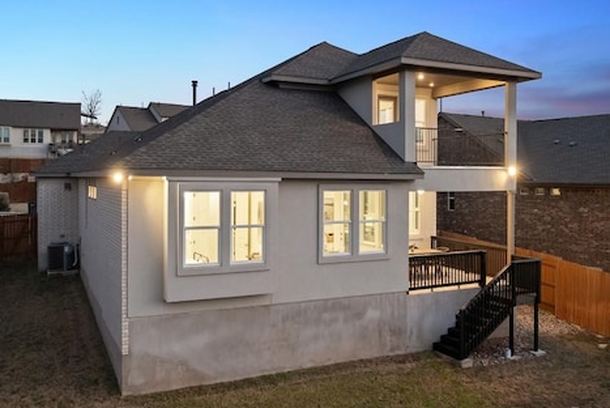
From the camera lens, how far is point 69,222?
2076 cm

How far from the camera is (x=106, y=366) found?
1071 centimetres

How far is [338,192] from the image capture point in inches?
448

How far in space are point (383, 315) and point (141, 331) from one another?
540 centimetres

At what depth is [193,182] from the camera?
9.34m

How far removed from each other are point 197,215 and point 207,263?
1.02 metres

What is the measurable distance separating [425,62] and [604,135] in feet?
49.1

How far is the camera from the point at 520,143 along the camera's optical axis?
25.0 meters

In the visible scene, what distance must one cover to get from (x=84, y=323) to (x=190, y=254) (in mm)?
5152

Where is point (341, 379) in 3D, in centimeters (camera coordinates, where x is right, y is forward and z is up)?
(78, 1045, -367)

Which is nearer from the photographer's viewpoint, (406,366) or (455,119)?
(406,366)

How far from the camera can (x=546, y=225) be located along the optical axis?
21.1 m

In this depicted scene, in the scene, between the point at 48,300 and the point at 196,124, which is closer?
the point at 196,124

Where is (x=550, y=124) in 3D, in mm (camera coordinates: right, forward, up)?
(13378, 25785, 4307)

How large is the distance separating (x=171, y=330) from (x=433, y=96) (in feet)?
33.4

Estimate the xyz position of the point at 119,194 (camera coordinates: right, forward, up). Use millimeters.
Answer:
(-3607, 9926, 205)

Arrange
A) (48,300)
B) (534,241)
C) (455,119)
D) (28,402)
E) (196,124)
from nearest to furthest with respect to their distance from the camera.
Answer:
(28,402) → (196,124) → (48,300) → (534,241) → (455,119)

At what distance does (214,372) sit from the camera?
10183mm

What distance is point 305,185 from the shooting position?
10.8m

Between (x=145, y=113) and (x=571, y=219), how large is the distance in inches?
1836

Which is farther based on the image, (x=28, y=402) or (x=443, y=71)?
(x=443, y=71)

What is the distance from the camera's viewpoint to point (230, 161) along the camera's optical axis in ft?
32.6

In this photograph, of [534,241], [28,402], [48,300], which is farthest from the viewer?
[534,241]
